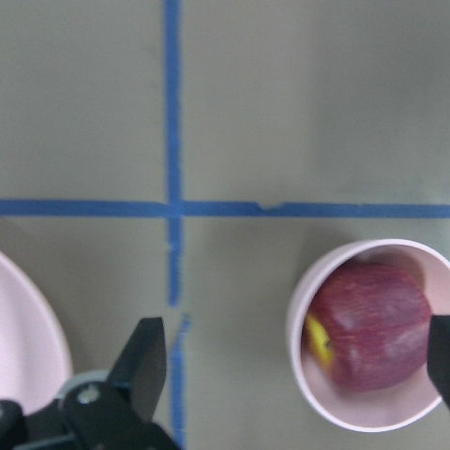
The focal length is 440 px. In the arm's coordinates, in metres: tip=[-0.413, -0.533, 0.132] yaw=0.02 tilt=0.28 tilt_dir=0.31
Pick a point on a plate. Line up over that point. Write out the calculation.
Plate: pixel (13, 353)
Going straight down, the gripper lands at: (231, 258)
Gap right in the image: about -0.130 m
Gap up in the image: about -0.045 m
Image right, in the arm's axes = (cos(yaw), sin(yaw)) = (cos(0.02), sin(0.02)) = (1.000, 0.020)
Image up, in the arm's axes = (-sin(yaw), cos(yaw)) = (-0.020, 1.000)
Move = gap right * image right + gap up * image up = -0.130 * (1.000, 0.020) + (-0.045) * (-0.020, 1.000) = (-0.129, -0.048) m
Goal = tip + move = (-0.413, -0.533) + (-0.129, -0.048) = (-0.542, -0.581) m
Distance to move = sqrt((-0.129)^2 + (-0.048)^2) = 0.138 m
Lined up already (within 0.02 m)? 0.138 >= 0.02, so no
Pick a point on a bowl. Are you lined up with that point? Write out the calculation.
Bowl: pixel (383, 410)
Going straight down, the gripper lands at: (231, 258)
Gap right in the image: about 0.089 m
Gap up in the image: about -0.096 m
Image right, in the arm's axes = (cos(yaw), sin(yaw)) = (cos(0.02), sin(0.02)) = (1.000, 0.020)
Image up, in the arm's axes = (-sin(yaw), cos(yaw)) = (-0.020, 1.000)
Move = gap right * image right + gap up * image up = 0.089 * (1.000, 0.020) + (-0.096) * (-0.020, 1.000) = (0.091, -0.094) m
Goal = tip + move = (-0.413, -0.533) + (0.091, -0.094) = (-0.322, -0.627) m
Distance to move = sqrt(0.091^2 + (-0.094)^2) = 0.131 m
Lined up (within 0.02 m)? 0.131 >= 0.02, so no
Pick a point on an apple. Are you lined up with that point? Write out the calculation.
Apple: pixel (369, 311)
Going straight down, the gripper lands at: (231, 258)
Gap right in the image: about 0.070 m
Gap up in the image: about -0.024 m
Image right, in the arm's axes = (cos(yaw), sin(yaw)) = (cos(0.02), sin(0.02)) = (1.000, 0.020)
Image up, in the arm's axes = (-sin(yaw), cos(yaw)) = (-0.020, 1.000)
Move = gap right * image right + gap up * image up = 0.070 * (1.000, 0.020) + (-0.024) * (-0.020, 1.000) = (0.070, -0.023) m
Goal = tip + move = (-0.413, -0.533) + (0.070, -0.023) = (-0.343, -0.556) m
Distance to move = sqrt(0.070^2 + (-0.023)^2) = 0.074 m
Lined up (within 0.02 m)? 0.074 >= 0.02, so no
